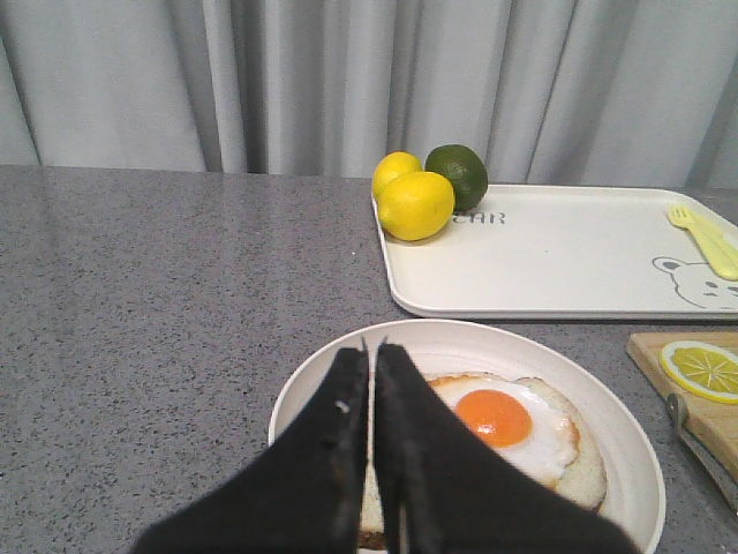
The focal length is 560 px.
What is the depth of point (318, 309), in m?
0.442
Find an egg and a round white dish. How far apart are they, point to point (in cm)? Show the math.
Egg: at (511, 418), depth ≈ 30.9 cm
Round white dish: at (442, 345), depth ≈ 38.6 cm
Gap across the image ≈ 3.8 cm
Depth gap = 38.6 - 30.9 = 7.7 cm
Straight-line distance = √(gap across the image² + depth gap²) = √(3.8² + 7.7²) = 8.6 cm
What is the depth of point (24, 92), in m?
0.663
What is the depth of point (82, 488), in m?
0.288
